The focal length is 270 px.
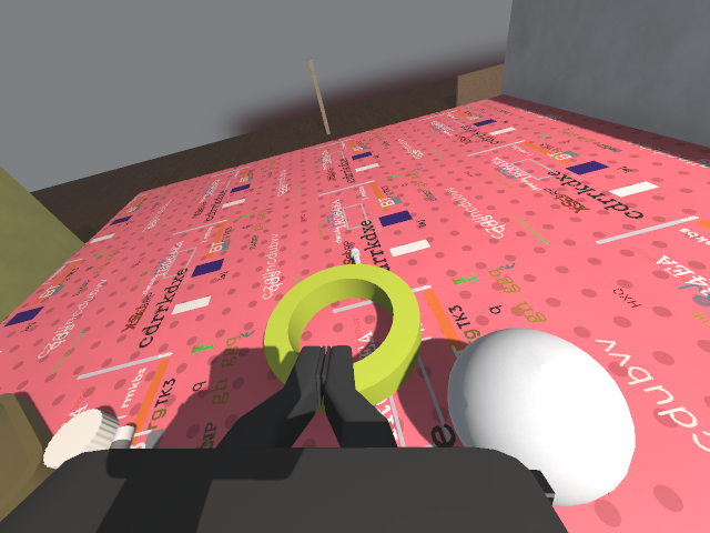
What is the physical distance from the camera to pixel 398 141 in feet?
1.641

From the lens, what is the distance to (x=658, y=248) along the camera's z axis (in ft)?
0.682

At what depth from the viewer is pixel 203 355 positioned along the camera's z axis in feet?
0.725

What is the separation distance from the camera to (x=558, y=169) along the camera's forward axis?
12.57 inches

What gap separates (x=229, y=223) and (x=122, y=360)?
21.3 cm

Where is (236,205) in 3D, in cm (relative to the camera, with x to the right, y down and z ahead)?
(-18.9, -9.7, 43.3)

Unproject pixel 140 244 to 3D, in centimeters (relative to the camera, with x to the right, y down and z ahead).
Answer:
(-31.8, -3.2, 40.0)

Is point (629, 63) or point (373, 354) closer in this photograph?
point (373, 354)

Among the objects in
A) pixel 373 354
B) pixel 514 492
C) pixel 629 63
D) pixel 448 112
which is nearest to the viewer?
pixel 514 492

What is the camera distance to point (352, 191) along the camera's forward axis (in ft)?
1.270

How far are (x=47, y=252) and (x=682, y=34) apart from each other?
107.2cm

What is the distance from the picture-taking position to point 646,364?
0.497 feet

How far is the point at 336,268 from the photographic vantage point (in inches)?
9.09

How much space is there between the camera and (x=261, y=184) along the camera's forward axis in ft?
1.575

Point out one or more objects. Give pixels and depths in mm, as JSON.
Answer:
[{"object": "ball", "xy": [544, 411], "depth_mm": 91}, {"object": "bolt", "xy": [355, 255], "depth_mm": 265}, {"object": "cap", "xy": [81, 436], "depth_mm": 173}]

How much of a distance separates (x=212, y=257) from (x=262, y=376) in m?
0.197

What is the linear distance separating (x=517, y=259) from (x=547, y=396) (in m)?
0.162

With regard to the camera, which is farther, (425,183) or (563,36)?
(563,36)
